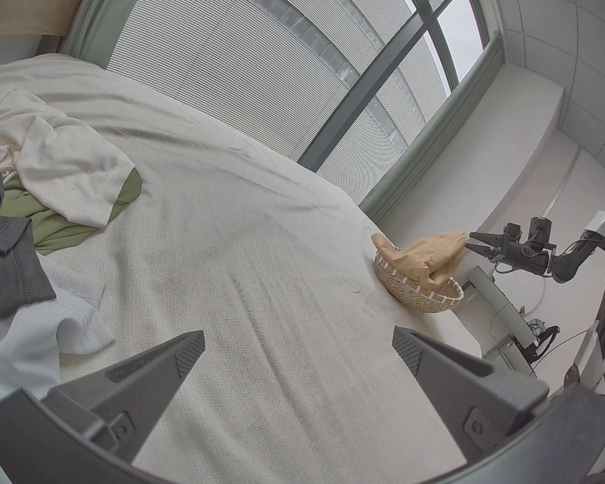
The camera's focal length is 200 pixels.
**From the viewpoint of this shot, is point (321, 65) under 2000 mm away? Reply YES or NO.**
YES.

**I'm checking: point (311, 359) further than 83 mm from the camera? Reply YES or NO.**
YES.

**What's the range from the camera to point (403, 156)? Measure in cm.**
Point (403, 156) sits about 159.7 cm away.

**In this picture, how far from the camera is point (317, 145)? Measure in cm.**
I'd say 133.3 cm.

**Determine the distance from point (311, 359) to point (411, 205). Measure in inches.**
It comes to 80.8 in.

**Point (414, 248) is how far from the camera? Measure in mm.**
Point (414, 248) sits about 477 mm away.

